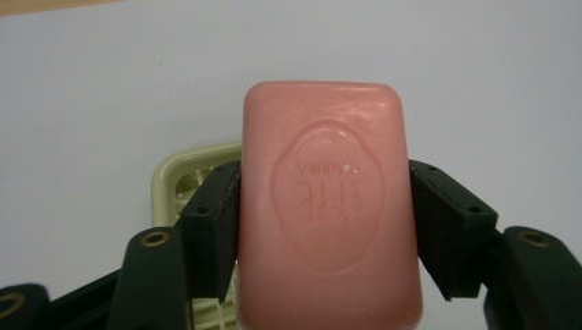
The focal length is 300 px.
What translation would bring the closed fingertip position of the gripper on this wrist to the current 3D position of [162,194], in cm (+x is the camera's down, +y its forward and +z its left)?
(0.9, 5.2, 8.1)

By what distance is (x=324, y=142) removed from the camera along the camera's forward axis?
0.085m

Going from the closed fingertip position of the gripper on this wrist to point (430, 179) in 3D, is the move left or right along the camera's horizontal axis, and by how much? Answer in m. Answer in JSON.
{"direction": "right", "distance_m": 0.029}

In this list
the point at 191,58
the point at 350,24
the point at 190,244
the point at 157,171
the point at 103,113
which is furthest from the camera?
the point at 350,24

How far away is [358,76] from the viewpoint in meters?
0.251

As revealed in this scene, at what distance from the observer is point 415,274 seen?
0.081 metres

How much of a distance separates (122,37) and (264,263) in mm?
267

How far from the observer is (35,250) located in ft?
0.587

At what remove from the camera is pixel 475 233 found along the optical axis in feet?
0.223

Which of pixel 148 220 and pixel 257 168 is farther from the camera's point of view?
pixel 148 220

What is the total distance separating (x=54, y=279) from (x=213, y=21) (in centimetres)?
23.3

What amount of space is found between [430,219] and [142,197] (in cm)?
18.0

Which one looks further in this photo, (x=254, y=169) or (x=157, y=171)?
(x=157, y=171)

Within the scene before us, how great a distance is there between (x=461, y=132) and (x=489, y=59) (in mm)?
91

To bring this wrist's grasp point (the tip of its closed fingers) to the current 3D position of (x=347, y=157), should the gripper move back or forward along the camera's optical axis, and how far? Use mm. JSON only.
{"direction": "back", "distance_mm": 29}

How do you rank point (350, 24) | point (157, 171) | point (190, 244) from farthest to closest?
point (350, 24) → point (157, 171) → point (190, 244)

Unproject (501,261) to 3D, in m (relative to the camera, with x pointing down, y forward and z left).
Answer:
(0.021, 0.064, -0.045)

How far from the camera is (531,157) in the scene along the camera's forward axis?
223mm

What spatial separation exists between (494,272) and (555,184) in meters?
0.206

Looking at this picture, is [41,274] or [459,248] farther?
[41,274]

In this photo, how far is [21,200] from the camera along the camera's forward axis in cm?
19.2

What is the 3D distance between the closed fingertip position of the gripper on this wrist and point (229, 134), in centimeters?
12.5

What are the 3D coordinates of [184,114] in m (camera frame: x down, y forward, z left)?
(-0.038, 0.227, 0.081)

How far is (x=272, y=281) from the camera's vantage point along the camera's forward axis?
7.7cm

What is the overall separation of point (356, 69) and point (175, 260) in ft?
0.766

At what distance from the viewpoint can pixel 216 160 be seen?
0.182 meters

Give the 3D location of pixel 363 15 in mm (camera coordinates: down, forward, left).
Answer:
(-144, 285, -69)
